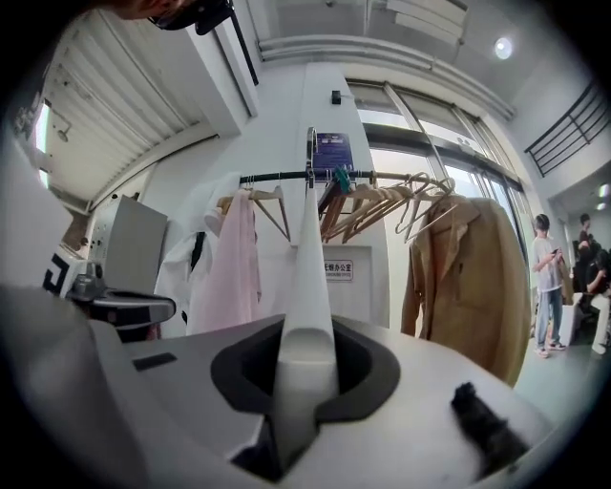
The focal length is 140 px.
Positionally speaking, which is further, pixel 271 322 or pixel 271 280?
pixel 271 280

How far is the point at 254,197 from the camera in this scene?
28.6cm

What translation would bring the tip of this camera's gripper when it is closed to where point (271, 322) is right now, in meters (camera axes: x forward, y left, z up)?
(-0.018, 0.017, 0.001)

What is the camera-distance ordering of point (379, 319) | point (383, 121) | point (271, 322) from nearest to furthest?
point (271, 322), point (379, 319), point (383, 121)

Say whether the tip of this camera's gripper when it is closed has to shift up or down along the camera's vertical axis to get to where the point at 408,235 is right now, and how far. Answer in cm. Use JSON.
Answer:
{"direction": "up", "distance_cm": 9.5}

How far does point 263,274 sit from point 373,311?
1.977 feet

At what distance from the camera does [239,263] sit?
23.1cm

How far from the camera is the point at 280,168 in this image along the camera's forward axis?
905mm

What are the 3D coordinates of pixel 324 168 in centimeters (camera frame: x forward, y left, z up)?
(84.4, -10.7, 47.9)

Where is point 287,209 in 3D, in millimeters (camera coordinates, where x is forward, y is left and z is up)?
(809, 110, 201)

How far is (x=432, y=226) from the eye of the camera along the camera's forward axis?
0.46 meters

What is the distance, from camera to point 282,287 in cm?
72.9

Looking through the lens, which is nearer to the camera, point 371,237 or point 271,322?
point 271,322

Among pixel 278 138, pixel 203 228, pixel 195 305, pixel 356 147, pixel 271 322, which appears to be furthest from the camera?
pixel 278 138

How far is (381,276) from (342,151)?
82.6cm

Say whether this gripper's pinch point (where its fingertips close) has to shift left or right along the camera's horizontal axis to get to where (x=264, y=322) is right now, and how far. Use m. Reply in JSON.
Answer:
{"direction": "left", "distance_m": 0.021}

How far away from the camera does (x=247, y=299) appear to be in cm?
22.9

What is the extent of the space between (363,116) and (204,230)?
2.19 metres

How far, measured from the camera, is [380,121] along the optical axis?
4.660 feet

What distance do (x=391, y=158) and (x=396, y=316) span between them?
60.62 inches

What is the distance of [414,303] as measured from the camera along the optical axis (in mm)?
553

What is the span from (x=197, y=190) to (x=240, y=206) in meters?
0.38

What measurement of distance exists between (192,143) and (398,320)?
2.39 m

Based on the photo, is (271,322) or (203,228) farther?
(203,228)

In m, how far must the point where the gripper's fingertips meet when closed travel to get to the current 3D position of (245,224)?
0.21

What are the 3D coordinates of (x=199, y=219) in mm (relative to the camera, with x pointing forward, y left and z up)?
(436, 380, 90)

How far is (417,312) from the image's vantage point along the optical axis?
1.781 ft
